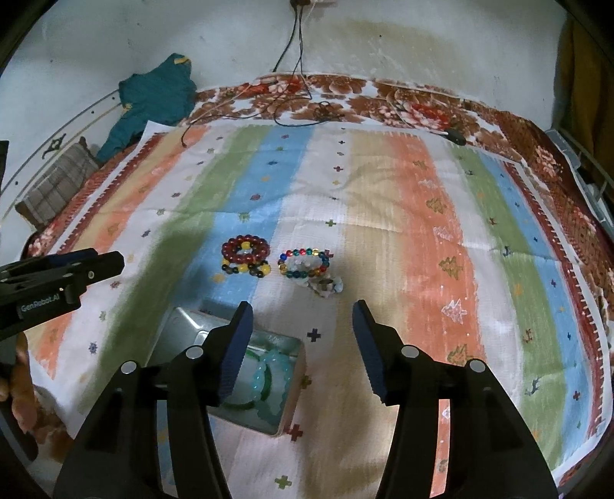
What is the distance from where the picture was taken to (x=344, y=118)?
63.8cm

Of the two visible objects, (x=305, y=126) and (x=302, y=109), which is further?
(x=302, y=109)

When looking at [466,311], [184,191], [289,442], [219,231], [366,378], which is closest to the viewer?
[289,442]

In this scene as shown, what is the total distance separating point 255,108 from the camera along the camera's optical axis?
2.309 feet

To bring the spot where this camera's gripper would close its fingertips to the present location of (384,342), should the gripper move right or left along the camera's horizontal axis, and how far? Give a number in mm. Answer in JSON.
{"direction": "right", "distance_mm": 29}

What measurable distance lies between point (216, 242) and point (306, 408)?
0.885ft

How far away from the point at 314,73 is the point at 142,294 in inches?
37.51

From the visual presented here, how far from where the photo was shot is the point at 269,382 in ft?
0.713

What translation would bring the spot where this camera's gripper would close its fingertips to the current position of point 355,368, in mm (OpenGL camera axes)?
(52, -92, -102)

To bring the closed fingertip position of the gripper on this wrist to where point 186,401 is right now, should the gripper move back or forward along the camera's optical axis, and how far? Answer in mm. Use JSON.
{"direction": "back", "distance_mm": 78}

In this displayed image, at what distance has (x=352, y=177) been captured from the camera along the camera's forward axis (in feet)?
1.440

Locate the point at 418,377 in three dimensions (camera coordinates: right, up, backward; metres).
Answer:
(0.036, -0.041, -0.062)

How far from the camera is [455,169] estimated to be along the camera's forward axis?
468 mm

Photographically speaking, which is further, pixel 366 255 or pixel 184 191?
pixel 184 191

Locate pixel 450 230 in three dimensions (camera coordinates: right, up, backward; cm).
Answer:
(24.5, 3.5, -34.8)

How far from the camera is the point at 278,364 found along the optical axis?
22.7 centimetres

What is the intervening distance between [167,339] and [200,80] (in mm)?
1150

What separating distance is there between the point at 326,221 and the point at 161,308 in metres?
0.279

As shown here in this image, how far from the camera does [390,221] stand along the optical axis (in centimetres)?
36.1

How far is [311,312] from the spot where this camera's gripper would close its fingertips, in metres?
0.154

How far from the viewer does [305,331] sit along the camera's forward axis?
26.5cm

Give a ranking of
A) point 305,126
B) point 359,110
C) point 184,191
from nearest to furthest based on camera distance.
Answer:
point 184,191 → point 305,126 → point 359,110

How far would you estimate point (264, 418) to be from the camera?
193 mm

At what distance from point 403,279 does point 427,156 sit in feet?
1.255

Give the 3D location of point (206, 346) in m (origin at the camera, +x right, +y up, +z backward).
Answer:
(-0.038, -0.036, -0.079)

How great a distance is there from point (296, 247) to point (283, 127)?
1.444 ft
